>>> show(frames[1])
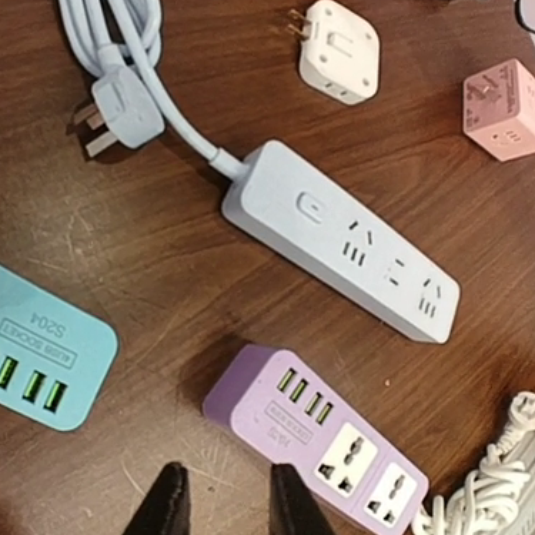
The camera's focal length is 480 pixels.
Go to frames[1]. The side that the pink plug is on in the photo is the right.
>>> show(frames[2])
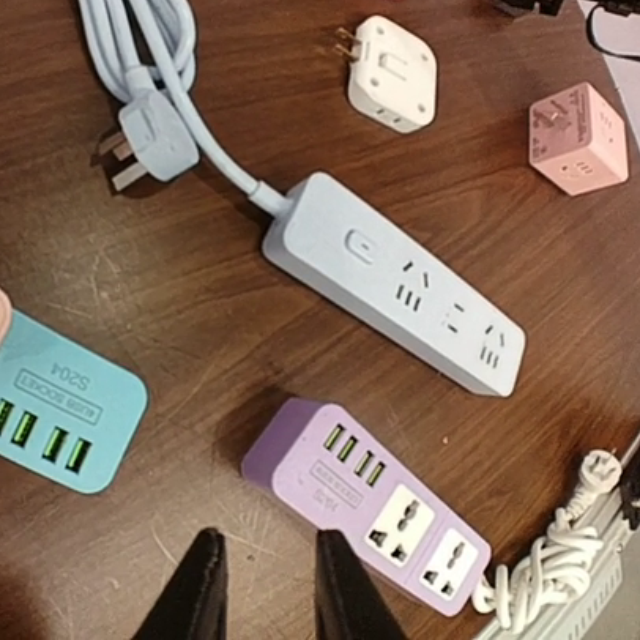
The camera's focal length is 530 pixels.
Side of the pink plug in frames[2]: right.
